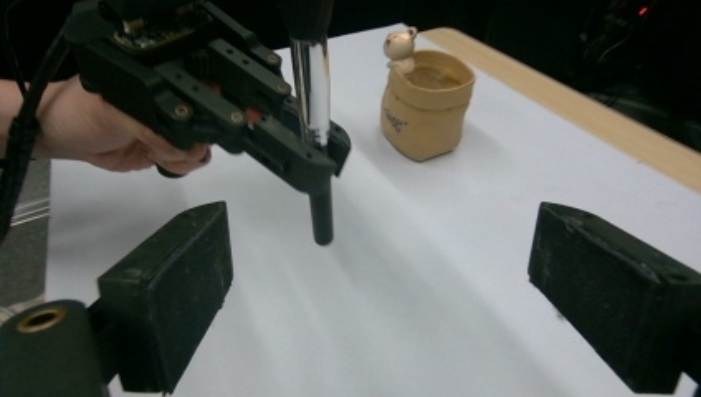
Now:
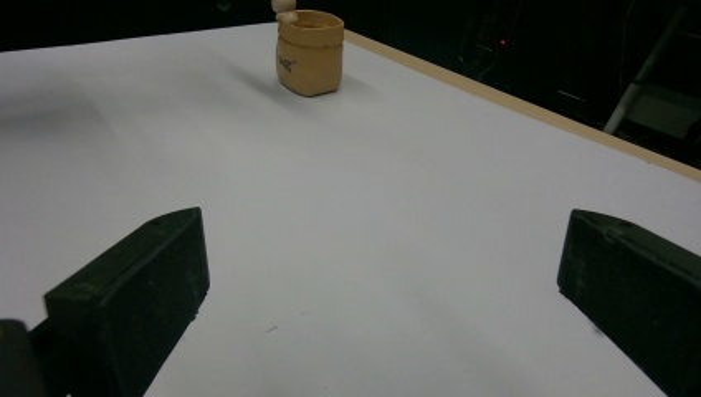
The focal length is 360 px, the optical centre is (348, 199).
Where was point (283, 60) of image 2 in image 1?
[391, 117]
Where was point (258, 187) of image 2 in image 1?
[359, 330]
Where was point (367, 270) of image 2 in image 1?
out of view
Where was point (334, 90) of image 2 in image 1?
[450, 151]
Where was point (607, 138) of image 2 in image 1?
out of view
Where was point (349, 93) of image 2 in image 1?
[468, 155]
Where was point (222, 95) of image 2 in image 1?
hidden
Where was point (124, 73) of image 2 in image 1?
hidden
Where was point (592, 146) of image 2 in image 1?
out of view
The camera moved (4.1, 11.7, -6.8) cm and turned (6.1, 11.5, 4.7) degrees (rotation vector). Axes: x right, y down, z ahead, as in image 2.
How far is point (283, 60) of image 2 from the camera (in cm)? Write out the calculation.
Match in image 1: (391, 117)
Lens distortion: small
Without the rotation = (391, 117) rotated by (-6.1, -11.5, -4.7) degrees = (313, 156)
Parallax in y = 156 − 60 = 96 px
Pixels from centre = 156 − 199 = -43 px
Depth = (focal length × move down − pixels from centre × move ahead) ÷ parallax = (360 × 11.7 − (-43) × (-6.8)) ÷ 96 = (4212 − 292.4) ÷ 96 = 3919.6 ÷ 96 = 40.8 cm
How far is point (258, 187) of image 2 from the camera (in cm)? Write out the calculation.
Match in image 1: (359, 330)
Lens distortion: small
Without the rotation = (359, 330) rotated by (-6.1, -11.5, -4.7) degrees = (298, 379)
Parallax in y = 379 − 187 = 192 px
Pixels from centre = 379 − 199 = 180 px
Depth = (focal length × move down − pixels from centre × move ahead) ÷ parallax = (360 × 11.7 − 180 × (-6.8)) ÷ 192 = (4212 − (-1224)) ÷ 192 = 5436 ÷ 192 = 28.3 cm
